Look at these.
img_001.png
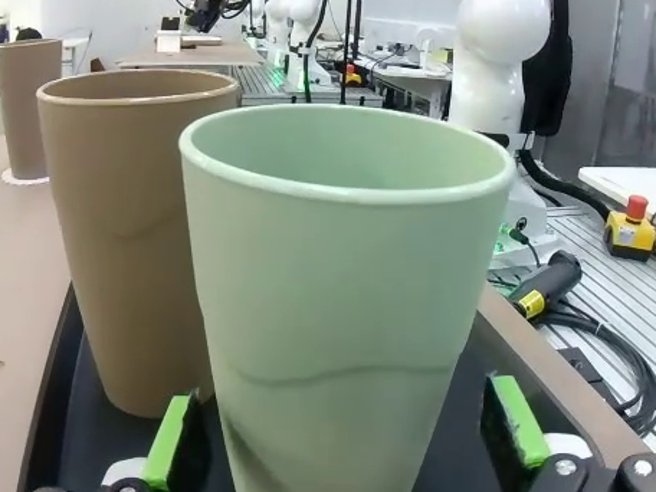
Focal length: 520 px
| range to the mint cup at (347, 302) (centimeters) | 10.7 |
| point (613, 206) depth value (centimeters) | 89.7 |
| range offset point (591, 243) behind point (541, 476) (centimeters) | 71.8 |
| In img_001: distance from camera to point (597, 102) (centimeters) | 297.7 |
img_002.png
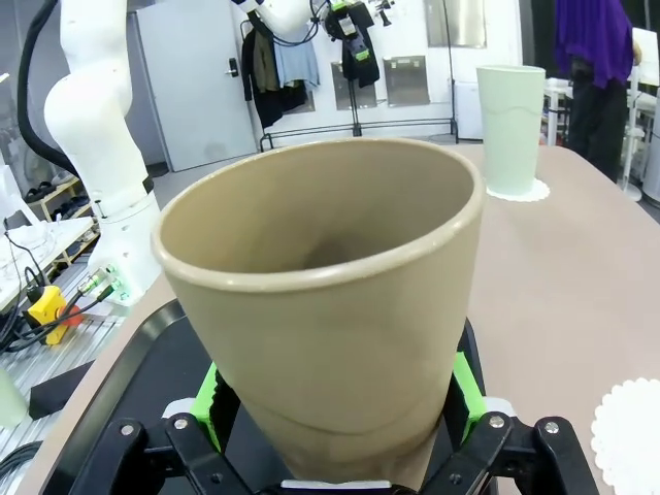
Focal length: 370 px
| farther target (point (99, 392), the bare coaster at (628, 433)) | point (99, 392) |
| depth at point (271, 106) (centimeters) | 359.1 |
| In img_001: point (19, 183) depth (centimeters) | 50.8 |
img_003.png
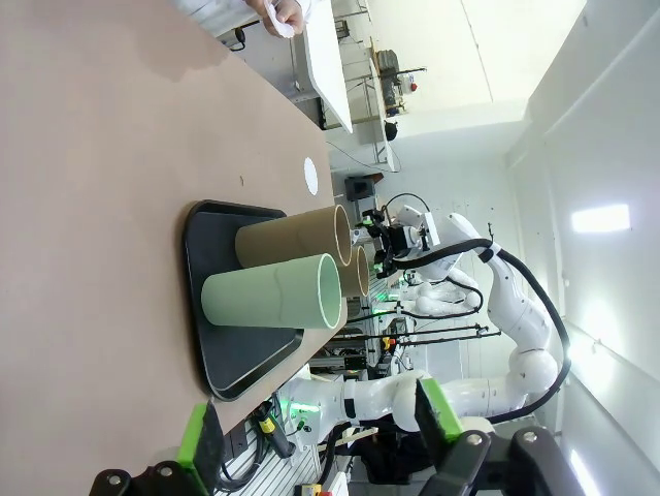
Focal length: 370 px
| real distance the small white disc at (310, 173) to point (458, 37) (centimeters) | 432.0 |
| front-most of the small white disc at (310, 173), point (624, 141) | small white disc at (310, 173) |
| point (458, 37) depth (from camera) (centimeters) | 400.5 |
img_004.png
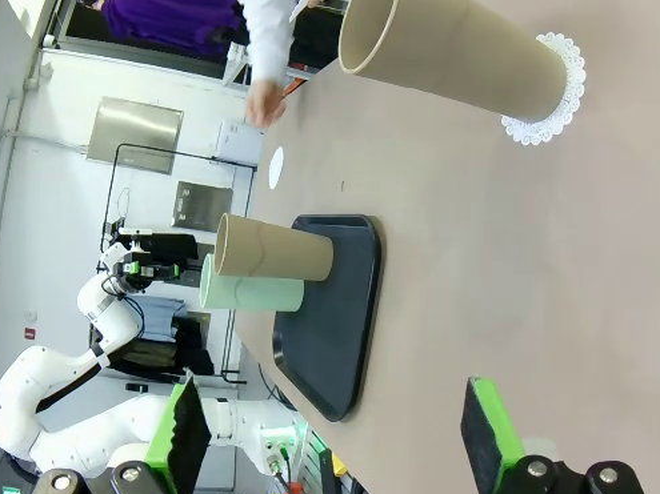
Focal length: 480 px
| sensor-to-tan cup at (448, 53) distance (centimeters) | 28.2 |
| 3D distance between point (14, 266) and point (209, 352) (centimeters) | 203.0 |
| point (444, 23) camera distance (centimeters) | 26.9 |
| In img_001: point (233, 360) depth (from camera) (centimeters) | 12.8 |
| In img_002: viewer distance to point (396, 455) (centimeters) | 9.7 |
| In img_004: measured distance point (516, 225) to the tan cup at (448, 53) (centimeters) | 15.1 |
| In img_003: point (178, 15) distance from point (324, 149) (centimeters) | 79.4 |
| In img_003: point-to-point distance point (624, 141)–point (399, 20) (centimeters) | 337.9 |
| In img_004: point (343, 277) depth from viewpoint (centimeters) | 63.7 |
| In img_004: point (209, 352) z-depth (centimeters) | 444.5 |
